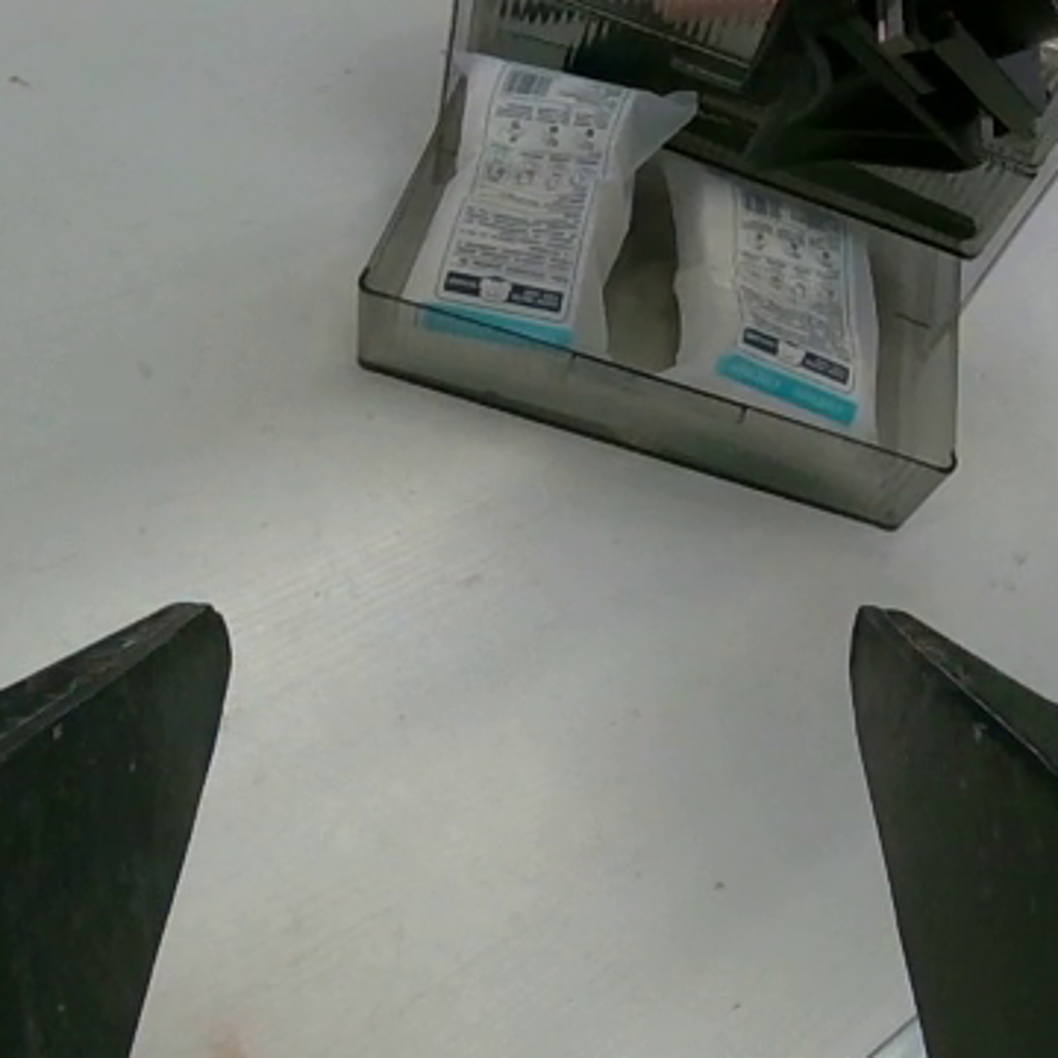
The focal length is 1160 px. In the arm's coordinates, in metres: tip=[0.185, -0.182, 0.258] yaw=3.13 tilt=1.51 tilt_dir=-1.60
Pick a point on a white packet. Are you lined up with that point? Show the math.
White packet: at (521, 248)
Going straight down, the gripper lands at: (374, 1021)
Offset right in the image ≈ 0.023 m
Offset up in the image ≈ 0.268 m
Image right, in the arm's axes = (cos(yaw), sin(yaw)) = (cos(3.13), sin(3.13)) = (-1.000, 0.012)
Image up, in the arm's axes = (-sin(yaw), cos(yaw)) = (-0.012, -1.000)
Move = offset right × image right + offset up × image up = 0.023 × (-1.000, 0.012) + 0.268 × (-0.012, -1.000) = (-0.026, -0.268) m
New position = tip + move = (0.185, -0.182) + (-0.026, -0.268) = (0.159, -0.450) m
Distance to move = √((-0.026)² + (-0.268)²) = 0.269 m
Lined up (within 0.02 m)? 0.269 ≥ 0.02, so no
